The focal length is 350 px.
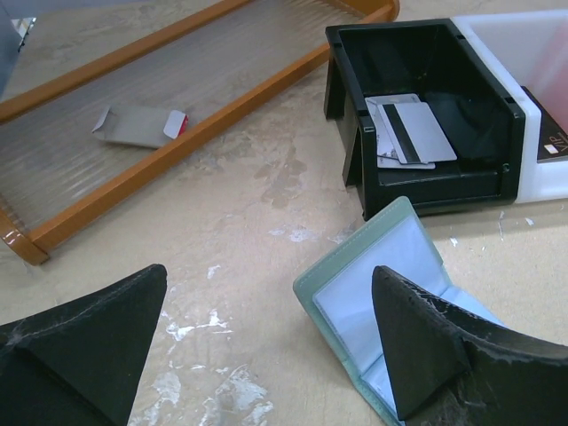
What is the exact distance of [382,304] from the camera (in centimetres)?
13.2

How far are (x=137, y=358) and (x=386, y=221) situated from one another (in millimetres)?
163

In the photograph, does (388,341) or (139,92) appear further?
(139,92)

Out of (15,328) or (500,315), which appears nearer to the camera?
(15,328)

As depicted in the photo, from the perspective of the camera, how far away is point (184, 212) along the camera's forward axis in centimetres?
29.3

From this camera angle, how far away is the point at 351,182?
300 mm

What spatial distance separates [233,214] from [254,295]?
7.5 centimetres

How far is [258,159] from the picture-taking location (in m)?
0.328

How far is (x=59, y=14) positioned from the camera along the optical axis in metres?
0.500

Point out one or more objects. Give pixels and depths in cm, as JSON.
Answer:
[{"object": "black bin", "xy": [426, 182], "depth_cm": 25.5}, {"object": "credit cards", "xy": [417, 133], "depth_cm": 33.3}]

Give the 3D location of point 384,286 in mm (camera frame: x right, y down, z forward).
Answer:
(36, 26, 130)

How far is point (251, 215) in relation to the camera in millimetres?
291

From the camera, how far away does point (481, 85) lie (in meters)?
0.277

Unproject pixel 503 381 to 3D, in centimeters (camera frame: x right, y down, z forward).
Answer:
(3.8, 2.9, 6.0)

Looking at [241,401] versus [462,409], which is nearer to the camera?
[462,409]

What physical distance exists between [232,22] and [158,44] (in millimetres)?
119

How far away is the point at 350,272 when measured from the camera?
209 mm

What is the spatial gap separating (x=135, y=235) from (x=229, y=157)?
11.0cm
